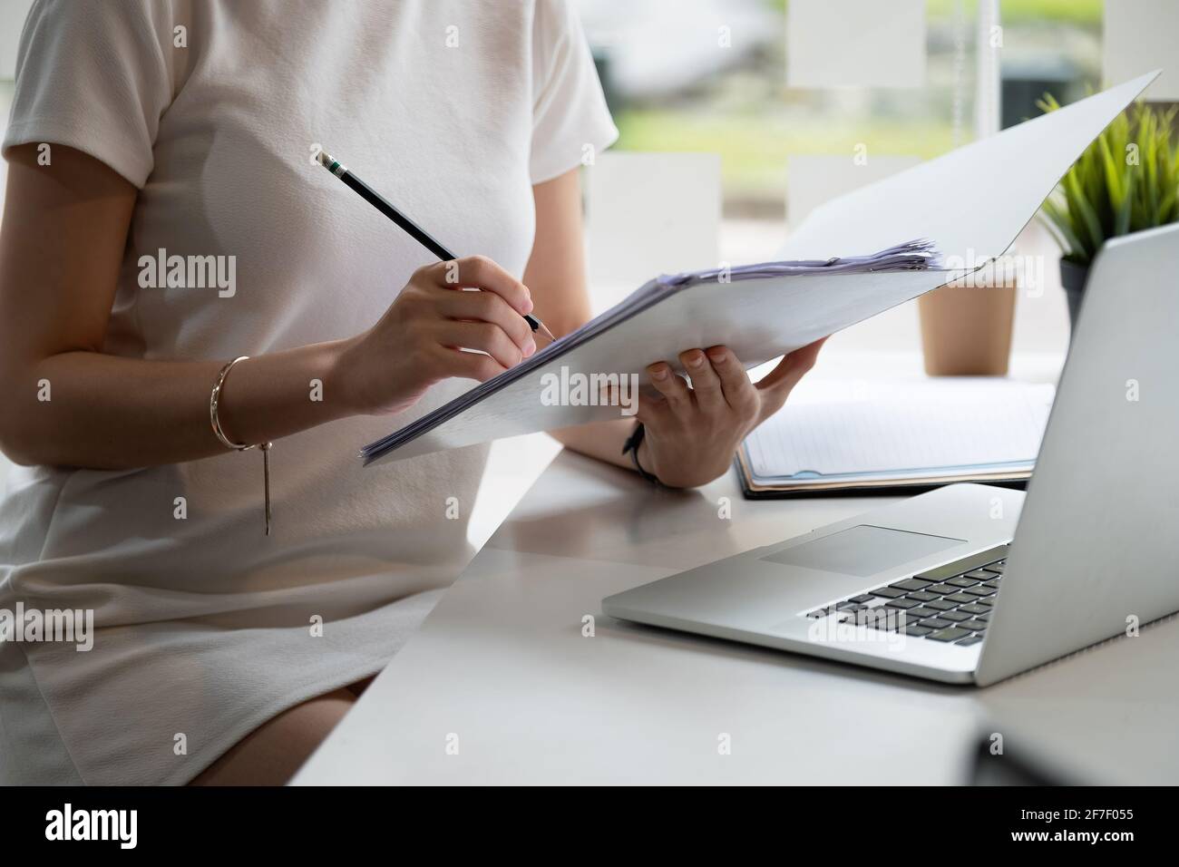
| the silver bracelet len | 9.7 cm |
| foreground pick, the silver bracelet vs the ruled notebook page at (901, 427) | The silver bracelet |
| the pencil depth from viewpoint | 100.7 cm |
